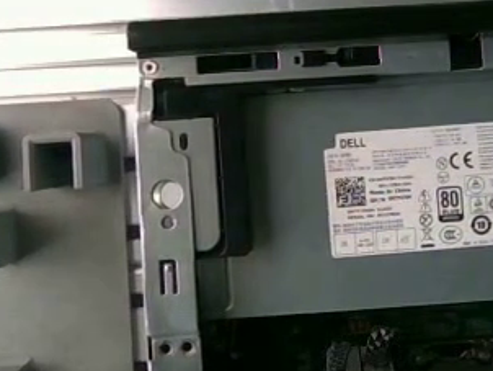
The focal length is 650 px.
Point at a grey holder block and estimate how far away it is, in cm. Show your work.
Location: (69, 160)
Endpoints: (22, 162), (107, 159)
Apparent size = √((107 - 22)² + (162 - 159)²) = 85 px
Actual size ≈ 4.4 cm
Depth = focal length × actual size / apparent size = 650 × 4.4 / 85 = 33.6 cm
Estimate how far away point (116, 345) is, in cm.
37.0
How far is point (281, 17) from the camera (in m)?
0.213
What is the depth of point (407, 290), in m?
0.223
